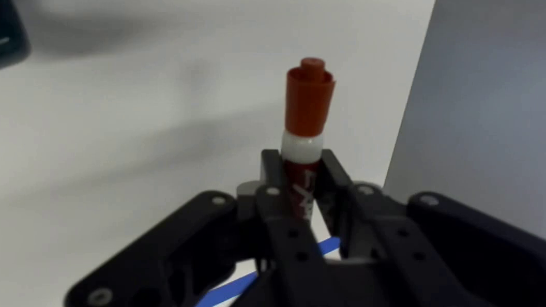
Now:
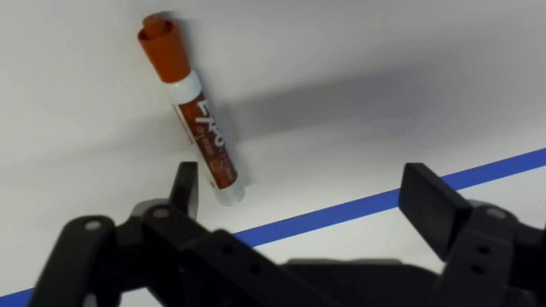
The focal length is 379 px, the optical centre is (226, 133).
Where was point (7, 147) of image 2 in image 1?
out of view
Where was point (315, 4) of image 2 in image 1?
[146, 160]
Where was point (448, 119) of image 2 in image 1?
hidden
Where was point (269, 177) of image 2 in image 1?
hidden
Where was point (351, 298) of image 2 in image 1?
on the gripper
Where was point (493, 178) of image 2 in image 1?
hidden
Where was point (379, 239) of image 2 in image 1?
out of view
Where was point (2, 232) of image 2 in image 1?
out of view
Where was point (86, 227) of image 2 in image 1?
on the gripper
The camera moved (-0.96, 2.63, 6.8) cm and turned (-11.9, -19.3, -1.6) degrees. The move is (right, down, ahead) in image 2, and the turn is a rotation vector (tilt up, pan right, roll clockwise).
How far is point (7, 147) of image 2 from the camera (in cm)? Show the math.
Same point in image 1: out of view, so can't triangulate
Estimated depth ≈ 19.3 cm
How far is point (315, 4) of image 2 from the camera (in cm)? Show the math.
Same point in image 1: (146, 160)
Lens distortion: small
Without the rotation = (146, 160) rotated by (11.9, 19.3, 1.6) degrees = (276, 80)
Parallax in y = 80 - 4 = 76 px
Pixels from centre = 80 - 133 = -53 px
Depth = (focal length * move down - pixels from centre * move ahead) / parallax = (379 * 2.63 - (-53) * 6.8) / 76 = (996.77 - (-360.4)) / 76 = 1357.17 / 76 = 17.9 cm
